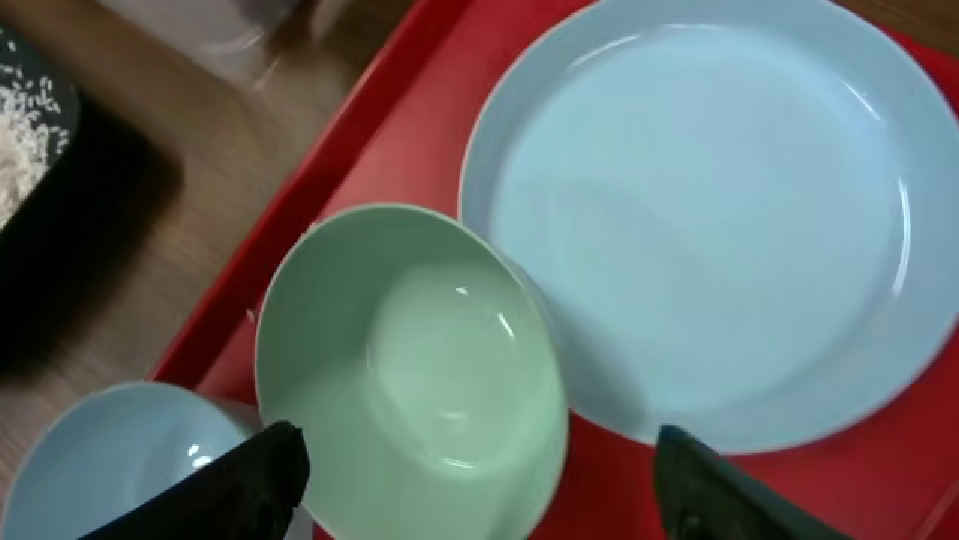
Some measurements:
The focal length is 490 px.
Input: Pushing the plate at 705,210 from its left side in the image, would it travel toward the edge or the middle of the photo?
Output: the edge
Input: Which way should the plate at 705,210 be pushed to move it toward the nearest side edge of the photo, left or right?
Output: right
